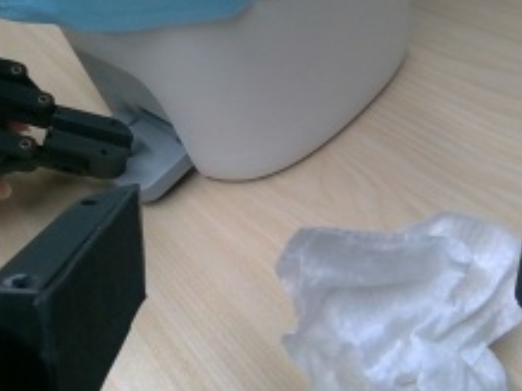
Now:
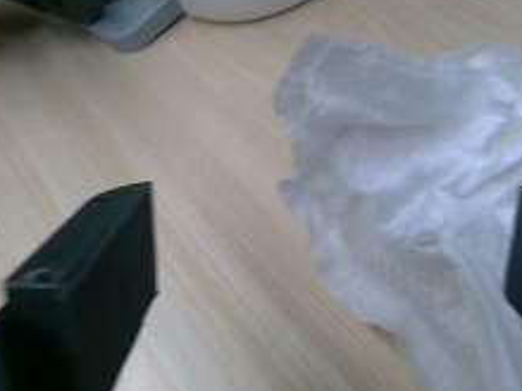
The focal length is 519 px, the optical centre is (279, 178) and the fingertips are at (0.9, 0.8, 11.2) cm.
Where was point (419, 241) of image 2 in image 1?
[399, 382]
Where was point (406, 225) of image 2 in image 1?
[387, 369]
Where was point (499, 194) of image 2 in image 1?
[466, 336]
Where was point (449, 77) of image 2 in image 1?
[414, 244]
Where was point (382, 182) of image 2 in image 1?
[366, 333]
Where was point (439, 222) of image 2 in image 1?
[414, 366]
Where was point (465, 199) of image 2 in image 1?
[438, 341]
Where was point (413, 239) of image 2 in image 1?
[393, 381]
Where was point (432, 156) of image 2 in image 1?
[408, 306]
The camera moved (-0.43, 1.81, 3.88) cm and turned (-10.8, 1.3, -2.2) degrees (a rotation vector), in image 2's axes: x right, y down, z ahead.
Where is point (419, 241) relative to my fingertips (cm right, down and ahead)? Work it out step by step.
In image 1: (399, 382)
Lens distortion: small
Without the rotation = (399, 382) rotated by (10.8, -1.3, 2.2) degrees = (375, 279)
Disparity in x = 375 - 419 = -44 px
Pixels from centre = 375 - 279 = 96 px
Depth = (focal length * move right - pixels from centre * move ahead) / disparity = (519 * (-0.43) - 96 * 3.88) / (-44) = (-223.17 - 372.48) / (-44) = -595.65 / (-44) = 13.5 cm
Right of the camera = (x - centre x) * depth / focal length = (419 - 279) * 13.5 / 519 = 3.6 cm
Down from the camera = (y - centre y) * depth / focal length = (241 - 178) * 13.5 / 519 = 1.6 cm
From the fingertips = (right, down, depth) - fingertips = (3.6, 1.6, 13.5) - (0.9, 0.8, 11.2) = (2.7, 0.8, 2.3) cm
Is that point where the fingertips would close? no
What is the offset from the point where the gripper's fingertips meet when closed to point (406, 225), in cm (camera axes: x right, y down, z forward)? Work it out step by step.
In image 1: (387, 369)
Lens distortion: small
Without the rotation = (387, 369) rotated by (10.8, -1.3, 2.2) degrees = (365, 267)
Disparity in y = 267 - 225 = 42 px
Pixels from centre = 267 - 178 = 89 px
Depth = (focal length * move down - pixels from centre * move ahead) / disparity = (519 * 1.81 - 89 * 3.88) / 42 = (939.39 - 345.32) / 42 = 594.07 / 42 = 14.1 cm
Right of the camera = (x - centre x) * depth / focal length = (406 - 279) * 14.1 / 519 = 3.5 cm
Down from the camera = (y - centre y) * depth / focal length = (225 - 178) * 14.1 / 519 = 1.3 cm
From the fingertips = (right, down, depth) - fingertips = (3.5, 1.3, 14.1) - (0.9, 0.8, 11.2) = (2.6, 0.5, 2.9) cm
Is that point where the fingertips would close? no
